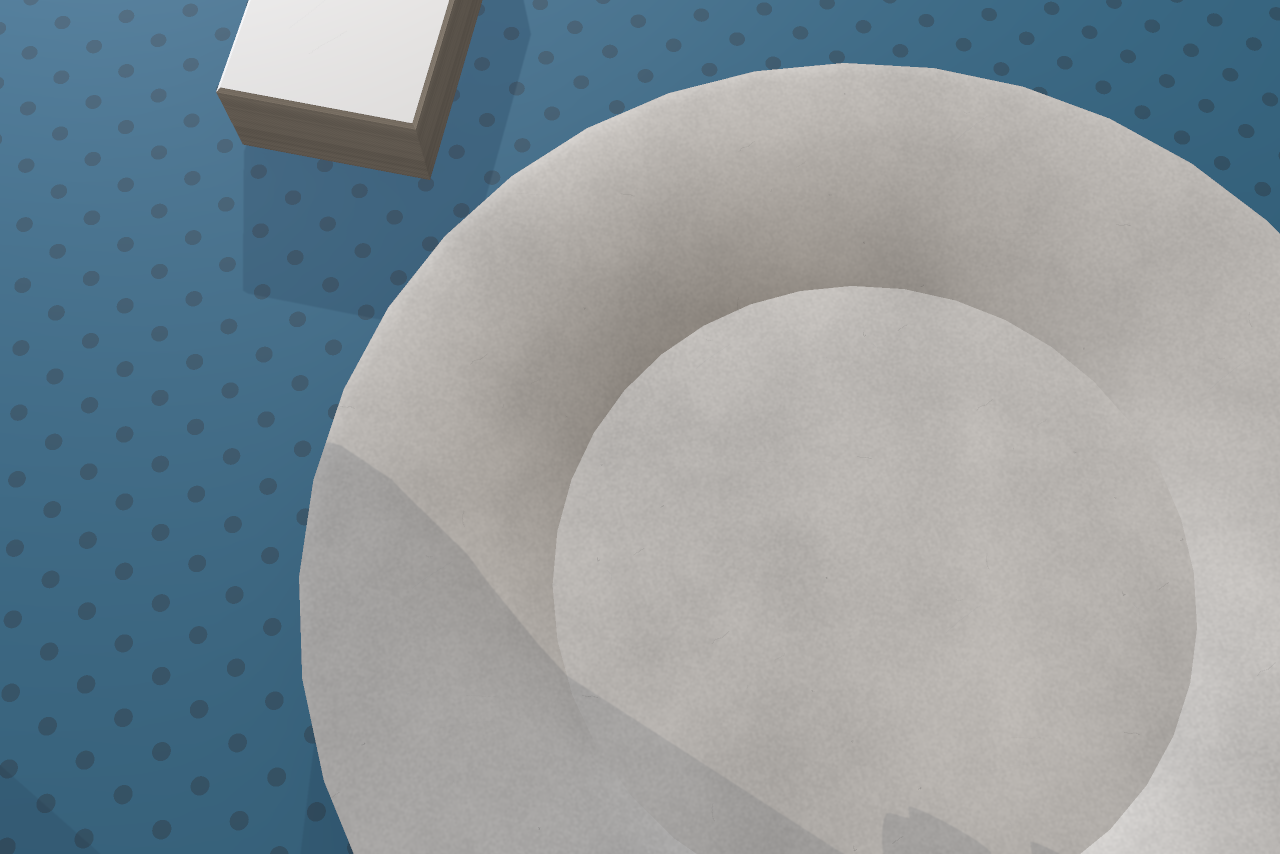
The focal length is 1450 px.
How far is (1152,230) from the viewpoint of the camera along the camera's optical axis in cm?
28.8

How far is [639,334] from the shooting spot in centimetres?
28.8

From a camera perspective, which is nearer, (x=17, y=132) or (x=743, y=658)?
(x=743, y=658)

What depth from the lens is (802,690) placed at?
10.50 inches

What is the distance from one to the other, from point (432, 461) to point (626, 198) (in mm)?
66

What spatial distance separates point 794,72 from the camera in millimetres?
297

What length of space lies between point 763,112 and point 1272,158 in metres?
0.110

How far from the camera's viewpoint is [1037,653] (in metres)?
0.269

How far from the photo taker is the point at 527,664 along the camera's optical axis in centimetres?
26.6

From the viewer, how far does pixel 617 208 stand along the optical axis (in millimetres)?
290

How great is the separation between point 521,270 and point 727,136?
5.1cm

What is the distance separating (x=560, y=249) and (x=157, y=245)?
86 millimetres

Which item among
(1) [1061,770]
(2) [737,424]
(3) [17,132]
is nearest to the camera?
(1) [1061,770]

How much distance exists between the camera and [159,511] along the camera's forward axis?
28.2 cm

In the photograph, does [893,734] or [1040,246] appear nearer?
[893,734]

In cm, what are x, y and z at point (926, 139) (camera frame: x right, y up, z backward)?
(5.8, 5.8, -29.5)

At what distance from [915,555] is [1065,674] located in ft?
0.114

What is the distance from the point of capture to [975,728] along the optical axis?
264 millimetres

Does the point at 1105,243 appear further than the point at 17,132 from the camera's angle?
No

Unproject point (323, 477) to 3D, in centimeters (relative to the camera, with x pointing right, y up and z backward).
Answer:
(-5.9, -0.9, -26.9)

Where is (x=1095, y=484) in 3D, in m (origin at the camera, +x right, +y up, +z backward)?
(0.088, -0.011, -0.280)

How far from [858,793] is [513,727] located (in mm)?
63

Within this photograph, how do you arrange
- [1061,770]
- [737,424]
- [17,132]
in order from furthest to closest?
[17,132], [737,424], [1061,770]
